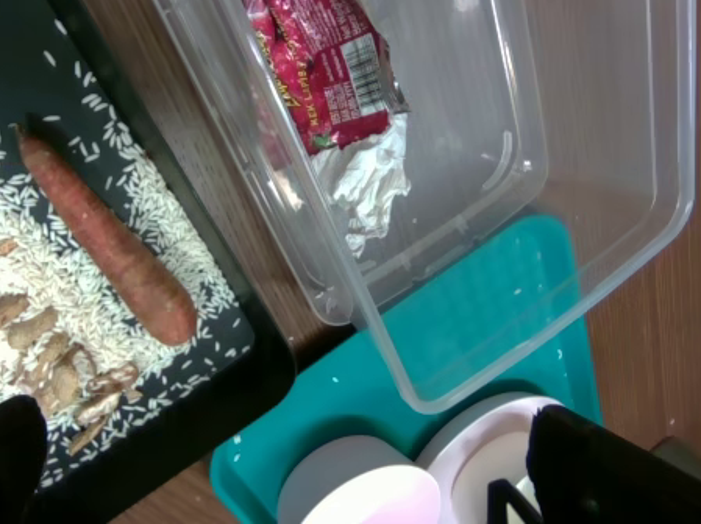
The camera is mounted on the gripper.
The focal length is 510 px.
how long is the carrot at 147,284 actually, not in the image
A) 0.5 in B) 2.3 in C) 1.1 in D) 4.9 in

D

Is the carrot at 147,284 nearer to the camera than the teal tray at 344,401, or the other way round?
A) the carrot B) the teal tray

A

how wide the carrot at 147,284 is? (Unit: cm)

2.0 cm

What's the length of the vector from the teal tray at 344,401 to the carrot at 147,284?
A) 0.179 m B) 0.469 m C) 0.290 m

A

